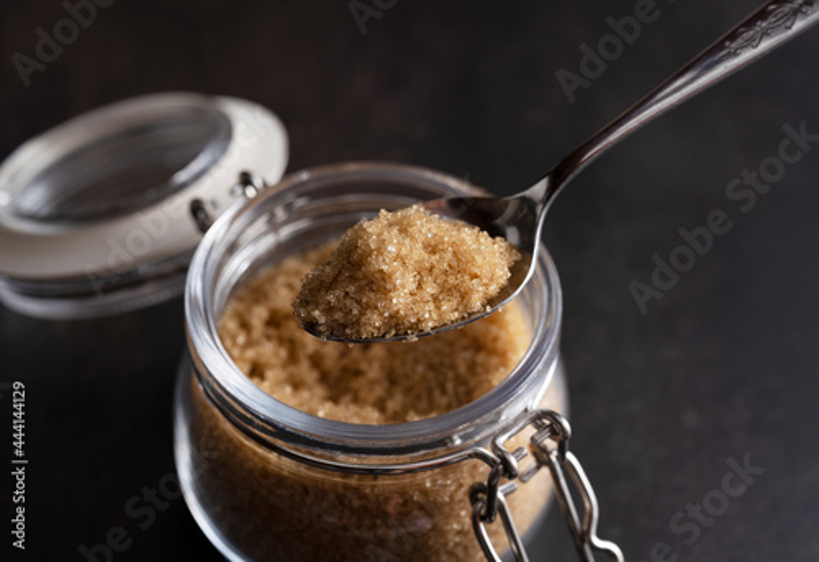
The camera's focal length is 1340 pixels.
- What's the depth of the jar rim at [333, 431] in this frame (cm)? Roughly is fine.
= 30
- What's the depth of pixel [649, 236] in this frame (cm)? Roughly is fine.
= 43
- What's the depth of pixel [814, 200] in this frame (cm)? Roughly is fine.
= 43
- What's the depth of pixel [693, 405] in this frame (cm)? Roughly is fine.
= 39
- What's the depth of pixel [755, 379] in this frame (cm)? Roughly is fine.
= 39
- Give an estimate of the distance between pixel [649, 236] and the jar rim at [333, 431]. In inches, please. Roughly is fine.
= 7
